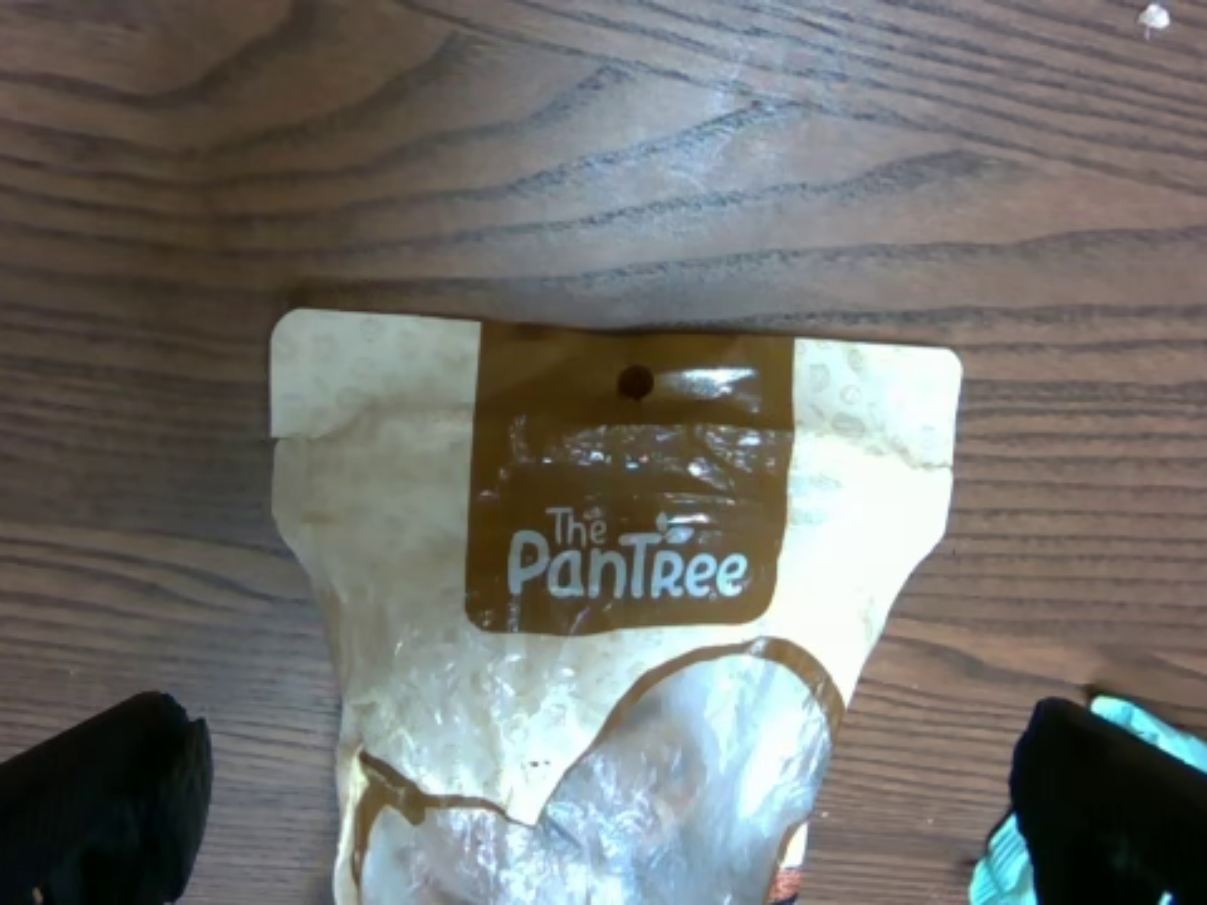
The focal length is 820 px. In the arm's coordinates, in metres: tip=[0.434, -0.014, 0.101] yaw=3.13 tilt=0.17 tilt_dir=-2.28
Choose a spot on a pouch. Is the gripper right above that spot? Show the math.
Pouch: pixel (619, 504)
Spot straight below the gripper: (538, 492)
Gap right in the image ≈ 0.017 m
Gap up in the image ≈ -0.004 m
Image right, in the arm's axes = (cos(yaw), sin(yaw)) = (cos(3.13), sin(3.13)) = (-1.000, 0.012)
Image up, in the arm's axes = (-sin(yaw), cos(yaw)) = (-0.012, -1.000)
Move = gap right * image right + gap up * image up = 0.017 * (-1.000, 0.012) + (-0.004) * (-0.012, -1.000) = (-0.017, 0.004) m
Goal = tip + move = (0.434, -0.014) + (-0.017, 0.004) = (0.417, -0.010) m
Distance to move = sqrt((-0.017)^2 + 0.004^2) = 0.017 m
Lined up (within 0.02 m)? 0.017 < 0.02, so yes
